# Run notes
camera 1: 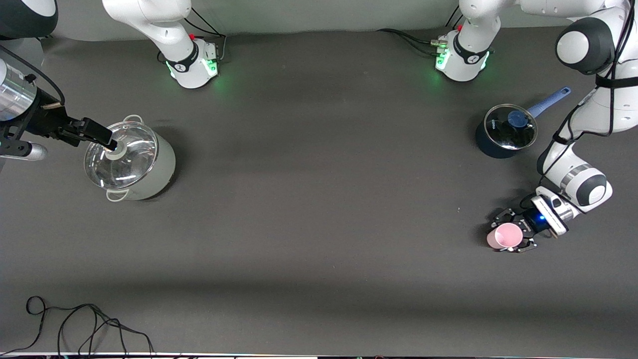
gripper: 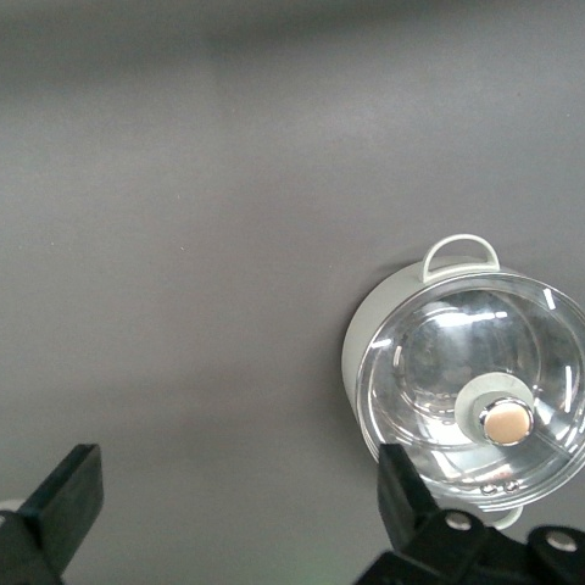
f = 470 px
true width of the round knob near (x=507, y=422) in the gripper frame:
41 mm
